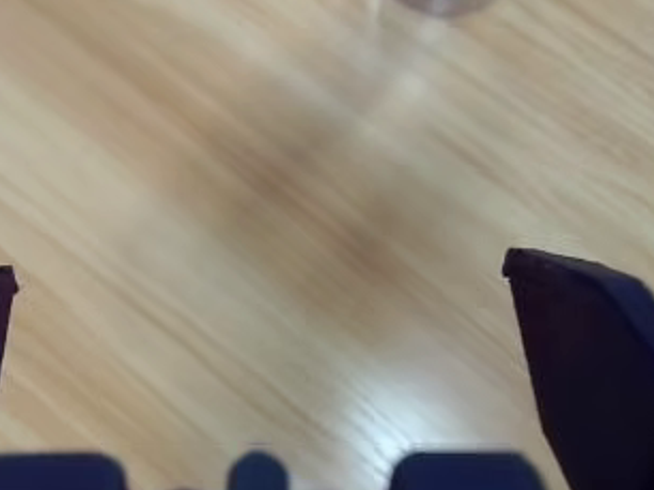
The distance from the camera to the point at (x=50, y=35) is 31.1cm.
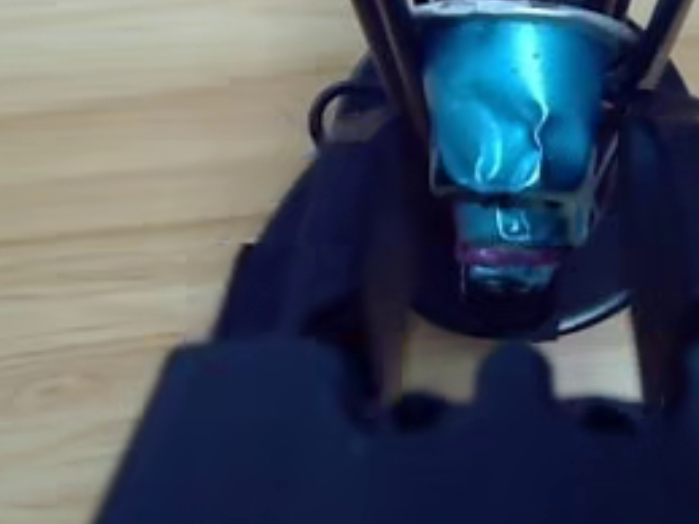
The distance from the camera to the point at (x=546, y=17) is 10.2cm.
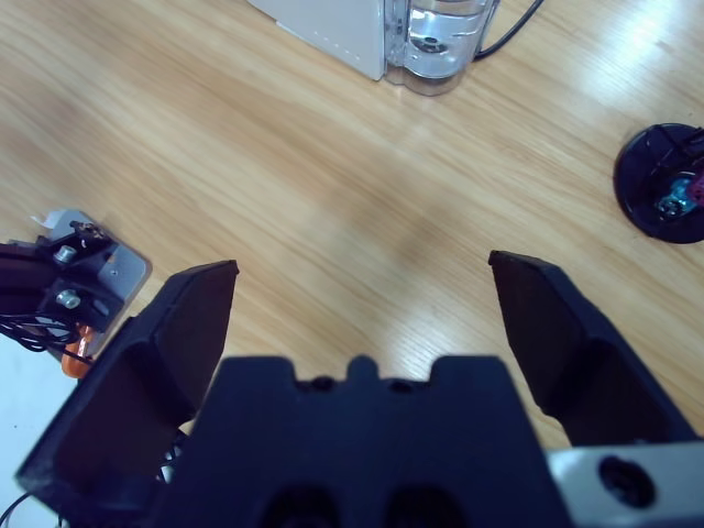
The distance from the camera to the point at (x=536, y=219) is 29.8cm.
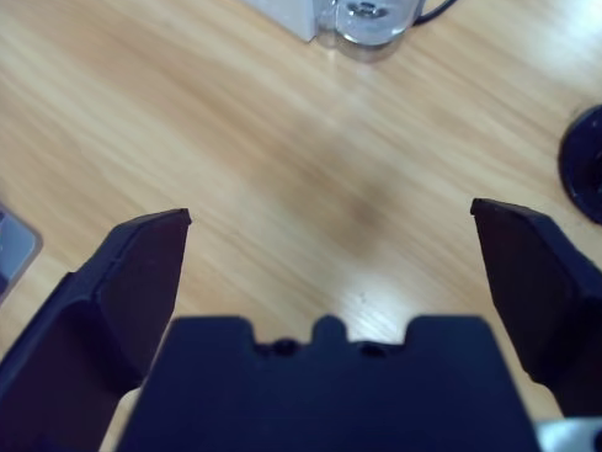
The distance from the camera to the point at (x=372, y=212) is 30.5cm.
